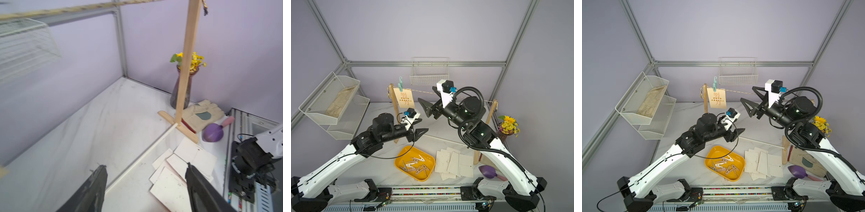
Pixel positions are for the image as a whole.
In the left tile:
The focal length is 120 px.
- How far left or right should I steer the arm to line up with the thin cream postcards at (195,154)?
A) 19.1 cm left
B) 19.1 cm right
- B)
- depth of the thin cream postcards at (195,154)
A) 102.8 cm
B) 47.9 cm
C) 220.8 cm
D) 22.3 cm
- B)
